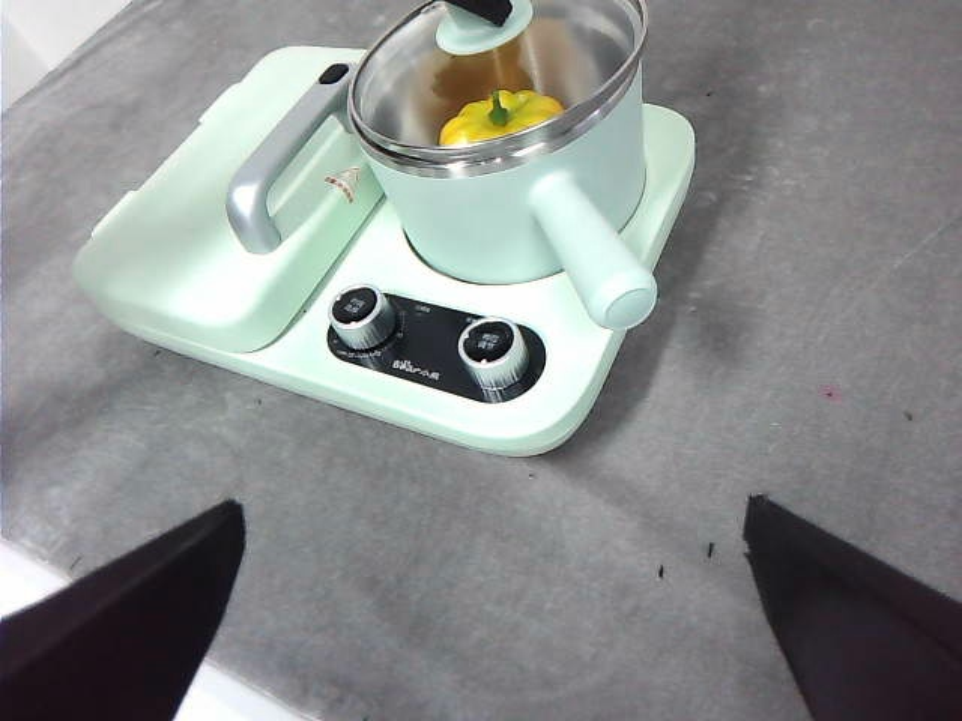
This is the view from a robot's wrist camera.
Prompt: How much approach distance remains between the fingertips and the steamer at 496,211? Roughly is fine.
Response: The remaining forward travel before the fingers are even with the steamer at 496,211 is 24 cm.

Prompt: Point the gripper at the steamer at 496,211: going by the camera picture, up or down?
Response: Seen from the hand camera, aiming at the steamer at 496,211 calls for a shift up.

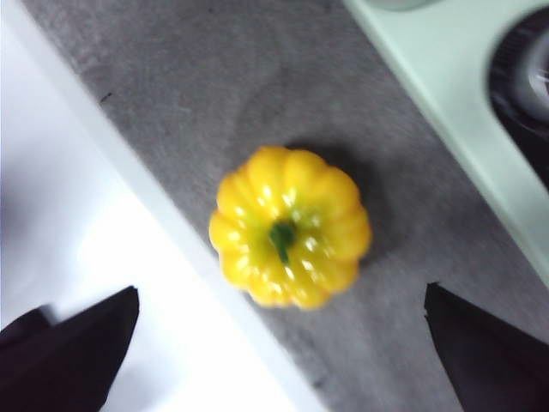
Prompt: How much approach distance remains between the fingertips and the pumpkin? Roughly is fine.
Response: The remaining forward travel before the fingers are even with the pumpkin is 6 cm.

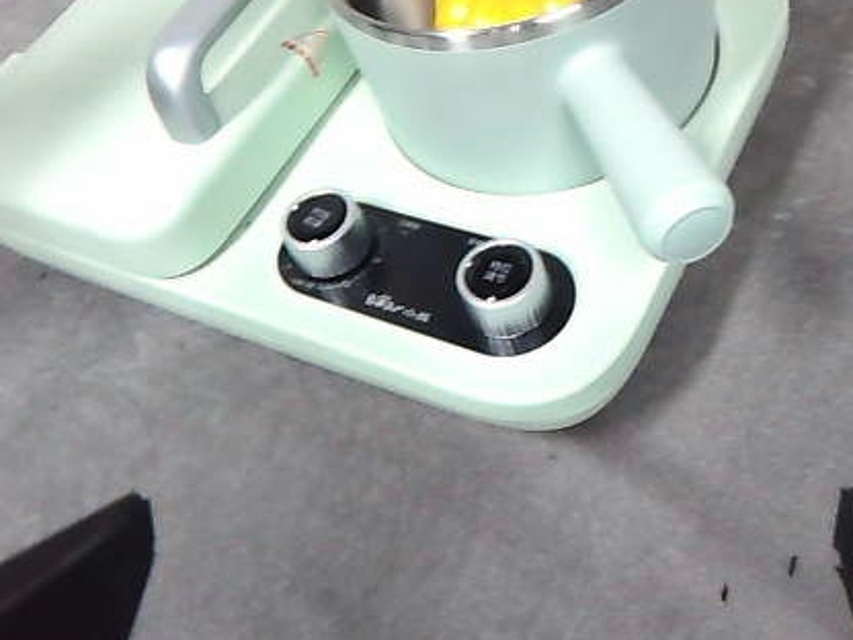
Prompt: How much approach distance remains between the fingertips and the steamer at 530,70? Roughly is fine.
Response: The remaining forward travel before the fingers are even with the steamer at 530,70 is 23 cm.

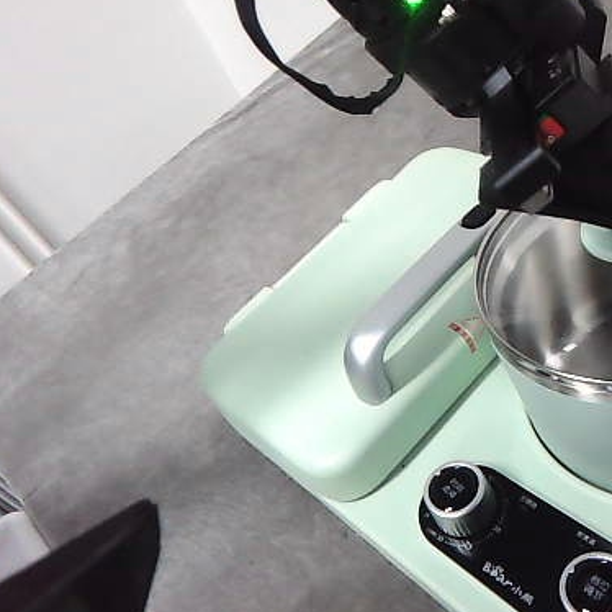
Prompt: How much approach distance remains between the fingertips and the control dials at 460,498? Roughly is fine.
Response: The remaining forward travel before the fingers are even with the control dials at 460,498 is 21 cm.

